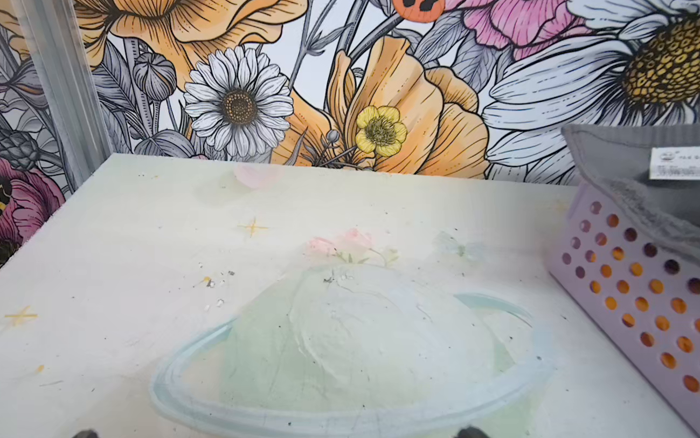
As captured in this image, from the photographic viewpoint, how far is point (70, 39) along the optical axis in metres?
0.356

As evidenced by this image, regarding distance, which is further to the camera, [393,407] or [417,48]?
[417,48]

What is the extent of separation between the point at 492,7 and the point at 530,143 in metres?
0.149

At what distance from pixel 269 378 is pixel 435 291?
0.152 meters

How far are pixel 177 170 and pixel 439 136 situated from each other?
30.9cm

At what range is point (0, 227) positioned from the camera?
0.966 ft

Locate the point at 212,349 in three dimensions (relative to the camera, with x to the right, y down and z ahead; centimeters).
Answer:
(-9.5, 8.3, 23.0)

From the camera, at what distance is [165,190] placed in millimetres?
368

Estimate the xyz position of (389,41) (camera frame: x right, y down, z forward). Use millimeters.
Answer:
(35, -168, 397)

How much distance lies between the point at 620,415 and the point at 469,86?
30.4 centimetres

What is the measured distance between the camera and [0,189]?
0.294 meters

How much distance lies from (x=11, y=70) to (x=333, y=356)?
15.36 inches

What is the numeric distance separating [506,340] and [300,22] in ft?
1.079

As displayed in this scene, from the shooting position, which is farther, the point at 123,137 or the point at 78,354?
the point at 123,137

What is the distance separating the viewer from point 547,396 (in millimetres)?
249

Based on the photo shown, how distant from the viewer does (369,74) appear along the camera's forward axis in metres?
0.413

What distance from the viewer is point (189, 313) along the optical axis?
9.82 inches

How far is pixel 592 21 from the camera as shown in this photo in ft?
1.330

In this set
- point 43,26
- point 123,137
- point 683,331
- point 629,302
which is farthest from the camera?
point 123,137

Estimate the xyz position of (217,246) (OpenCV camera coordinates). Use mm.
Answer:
(-121, 23, 311)

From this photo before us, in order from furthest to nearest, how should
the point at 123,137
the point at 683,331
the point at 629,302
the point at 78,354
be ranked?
the point at 123,137, the point at 629,302, the point at 683,331, the point at 78,354

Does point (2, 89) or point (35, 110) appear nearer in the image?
point (2, 89)

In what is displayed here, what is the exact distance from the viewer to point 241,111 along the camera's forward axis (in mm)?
424
